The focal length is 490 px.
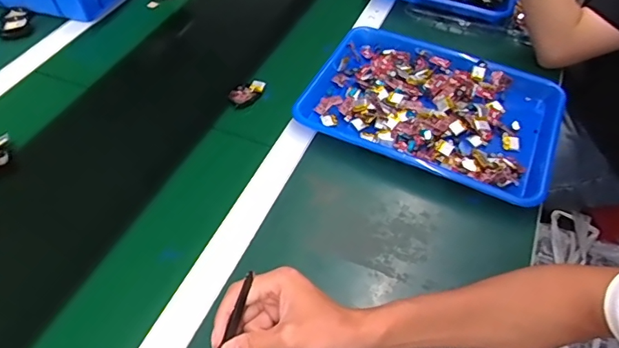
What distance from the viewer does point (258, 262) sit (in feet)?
1.720

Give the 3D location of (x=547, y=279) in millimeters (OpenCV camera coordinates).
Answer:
(225, 99, 461)

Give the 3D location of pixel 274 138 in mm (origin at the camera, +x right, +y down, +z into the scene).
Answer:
(-45, -46, 631)

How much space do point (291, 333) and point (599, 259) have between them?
698 mm

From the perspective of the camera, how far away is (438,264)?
53.7 centimetres

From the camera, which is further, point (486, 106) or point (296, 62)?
point (296, 62)

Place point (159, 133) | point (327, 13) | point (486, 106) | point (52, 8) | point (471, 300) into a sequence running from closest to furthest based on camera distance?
point (471, 300) < point (486, 106) < point (52, 8) < point (327, 13) < point (159, 133)

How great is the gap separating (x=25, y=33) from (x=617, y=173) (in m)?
1.046

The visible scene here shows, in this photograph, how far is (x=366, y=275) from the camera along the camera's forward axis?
1.717ft

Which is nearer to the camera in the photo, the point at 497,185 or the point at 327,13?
the point at 497,185

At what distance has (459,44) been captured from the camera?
843 mm

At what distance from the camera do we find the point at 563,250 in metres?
0.874

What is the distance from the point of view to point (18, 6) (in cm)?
81.2

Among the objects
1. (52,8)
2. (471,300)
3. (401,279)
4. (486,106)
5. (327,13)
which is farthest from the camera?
(327,13)

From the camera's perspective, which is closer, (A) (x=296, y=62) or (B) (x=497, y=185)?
(B) (x=497, y=185)

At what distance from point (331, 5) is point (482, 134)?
58.1 centimetres

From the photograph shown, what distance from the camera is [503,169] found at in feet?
1.945

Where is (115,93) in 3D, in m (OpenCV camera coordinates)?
(-0.501, -0.208, 1.263)

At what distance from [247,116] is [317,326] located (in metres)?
0.346

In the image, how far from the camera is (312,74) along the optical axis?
1.307 m

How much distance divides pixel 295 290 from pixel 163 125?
991 mm

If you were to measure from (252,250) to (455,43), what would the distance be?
0.541m

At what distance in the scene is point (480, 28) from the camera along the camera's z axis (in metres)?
0.820
